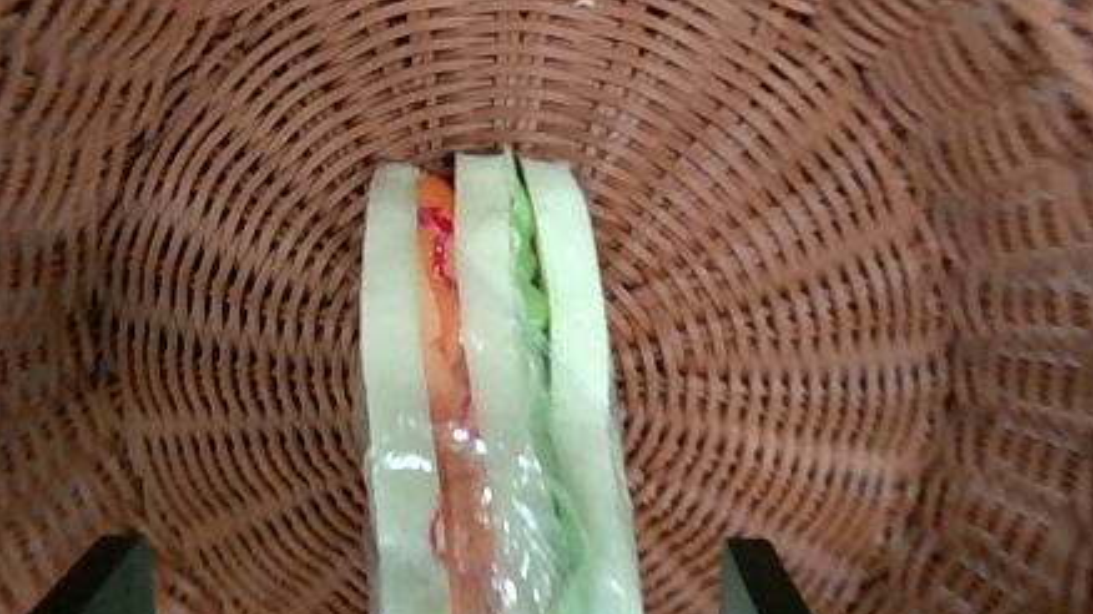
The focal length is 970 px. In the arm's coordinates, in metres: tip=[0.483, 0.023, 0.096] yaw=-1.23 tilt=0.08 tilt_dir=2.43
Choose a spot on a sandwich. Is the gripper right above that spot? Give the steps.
Sandwich: at (495, 492)
Going straight down, the gripper lands at: (456, 507)
Offset right in the image ≈ 0.008 m
Offset up in the image ≈ 0.000 m
Image right, in the arm's axes = (cos(yaw), sin(yaw)) = (cos(-1.23), sin(-1.23)) = (0.334, -0.942)
Image up, in the arm's axes = (-sin(yaw), cos(yaw)) = (0.942, 0.334)
Move = offset right × image right + offset up × image up = 0.008 × (0.334, -0.942) + 0.000 × (0.942, 0.334) = (0.003, -0.008) m
Goal = tip + move = (0.483, 0.023) + (0.003, -0.008) = (0.486, 0.015) m
Length of the move = √(0.003² + (-0.008)²) = 0.009 m
Lined up (within 0.02 m)? 0.009 < 0.02, so yes
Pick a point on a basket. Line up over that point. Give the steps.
Basket: at (884, 255)
Going straight down, the gripper lands at: (456, 507)
Offset right in the image ≈ 0.096 m
Offset up in the image ≈ 0.033 m
Image right, in the arm's axes = (cos(yaw), sin(yaw)) = (cos(-1.23), sin(-1.23)) = (0.334, -0.942)
Image up, in the arm's axes = (-sin(yaw), cos(yaw)) = (0.942, 0.334)
Move = offset right × image right + offset up × image up = 0.096 × (0.334, -0.942) + 0.033 × (0.942, 0.334) = (0.063, -0.079) m
Goal = tip + move = (0.483, 0.023) + (0.063, -0.079) = (0.546, -0.056) m
Length of the move = √(0.063² + (-0.079)²) = 0.101 m
Already lined up (within 0.02 m)? 0.101 ≥ 0.02, so no
